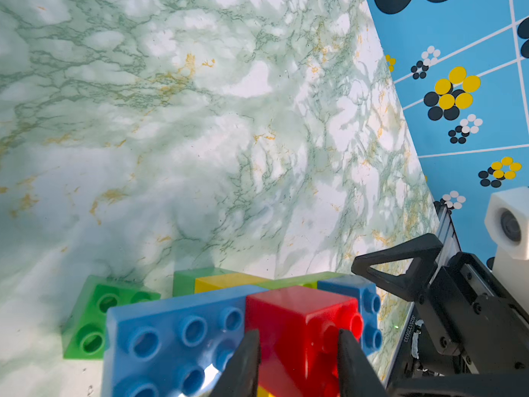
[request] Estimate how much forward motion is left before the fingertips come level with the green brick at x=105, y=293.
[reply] 3.0 centimetres
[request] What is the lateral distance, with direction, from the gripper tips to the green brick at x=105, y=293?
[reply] 9.2 centimetres to the left
